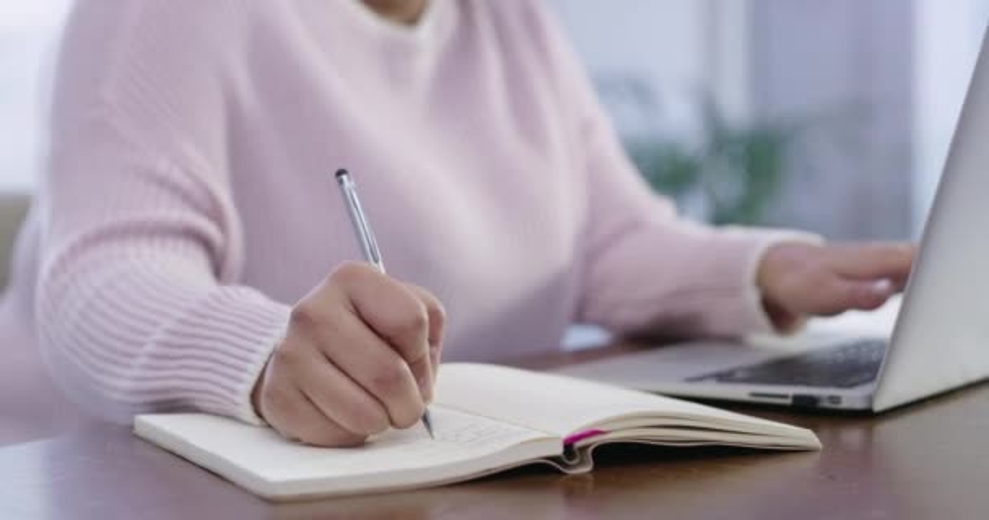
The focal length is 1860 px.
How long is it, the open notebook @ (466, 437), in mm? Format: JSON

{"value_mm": 267}

